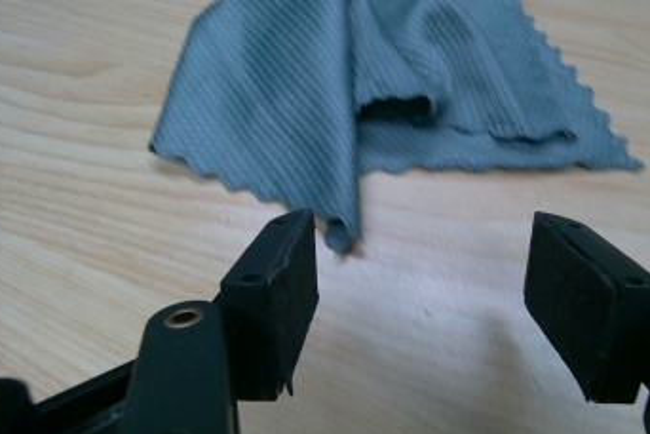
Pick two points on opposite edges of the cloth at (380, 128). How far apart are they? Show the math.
True size: about 17.0 cm
Opposite edges: (156, 128), (609, 128)
Apparent size = 609 - 156 = 453 px
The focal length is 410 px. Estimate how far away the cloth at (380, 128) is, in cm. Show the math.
Distance = focal length * true size / apparent size = 410 * 17.0 / 453 = 15.4 cm
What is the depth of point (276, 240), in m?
0.083
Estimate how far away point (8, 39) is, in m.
0.201
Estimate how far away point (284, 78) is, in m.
0.156
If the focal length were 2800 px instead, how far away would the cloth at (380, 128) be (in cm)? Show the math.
Distance = focal length * true size / apparent size = 2800 * 17.0 / 453 = 105.1 cm
